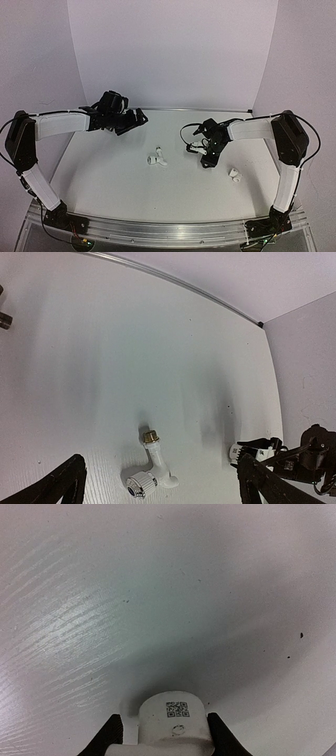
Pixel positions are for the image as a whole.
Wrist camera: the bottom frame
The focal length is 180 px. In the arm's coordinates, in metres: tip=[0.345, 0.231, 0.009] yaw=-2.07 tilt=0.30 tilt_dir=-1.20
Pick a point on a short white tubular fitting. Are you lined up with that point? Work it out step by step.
Short white tubular fitting: pixel (175, 718)
Spot straight below the gripper: (164, 711)
Offset right in the image: about -0.001 m
Offset up in the image: about 0.018 m, after correcting for the viewing angle (in raw pixels, the point is below the landing spot)
Image right, in the arm's axes = (cos(yaw), sin(yaw)) = (cos(-2.07), sin(-2.07)) = (-0.479, -0.878)
Image up, in the arm's axes = (-sin(yaw), cos(yaw)) = (0.878, -0.479)
Move = offset right * image right + offset up * image up = -0.001 * (-0.479, -0.878) + 0.018 * (0.878, -0.479) = (0.016, -0.008) m
Target = tip + move = (0.345, 0.231) + (0.016, -0.008) = (0.361, 0.223) m
Distance to move = sqrt(0.016^2 + (-0.008)^2) = 0.018 m
Lined up (within 0.02 m)? 0.018 < 0.02, so yes
